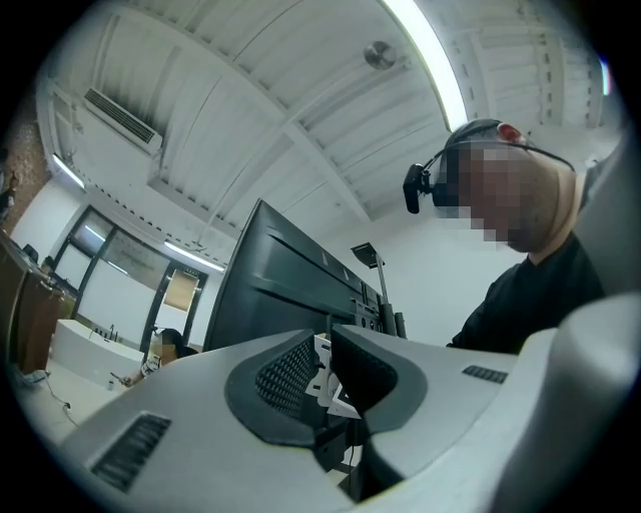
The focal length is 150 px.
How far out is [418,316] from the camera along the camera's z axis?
1078mm

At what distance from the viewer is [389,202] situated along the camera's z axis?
5.746 feet

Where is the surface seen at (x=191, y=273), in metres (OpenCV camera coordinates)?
(-2.888, 0.388, 2.720)

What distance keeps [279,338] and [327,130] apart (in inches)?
61.26

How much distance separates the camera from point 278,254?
1.121ft

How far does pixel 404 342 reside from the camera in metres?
0.075

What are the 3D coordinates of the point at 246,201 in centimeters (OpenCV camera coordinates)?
(-95.9, -68.4, 174.4)

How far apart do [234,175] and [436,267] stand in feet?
7.318

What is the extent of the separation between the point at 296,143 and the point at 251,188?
0.814 m

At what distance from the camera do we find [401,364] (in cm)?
5.6

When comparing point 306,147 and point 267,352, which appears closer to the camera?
point 267,352

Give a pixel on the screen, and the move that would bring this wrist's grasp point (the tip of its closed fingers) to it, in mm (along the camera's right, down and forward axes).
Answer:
(270, 291), offset (-109, 17, 175)

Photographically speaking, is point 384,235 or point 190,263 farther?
point 190,263

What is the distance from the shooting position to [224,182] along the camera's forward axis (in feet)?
4.890

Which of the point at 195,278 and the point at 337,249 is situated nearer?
the point at 337,249

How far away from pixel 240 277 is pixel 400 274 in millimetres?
1394

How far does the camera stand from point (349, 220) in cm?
203.8

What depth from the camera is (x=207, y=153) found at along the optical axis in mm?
1173
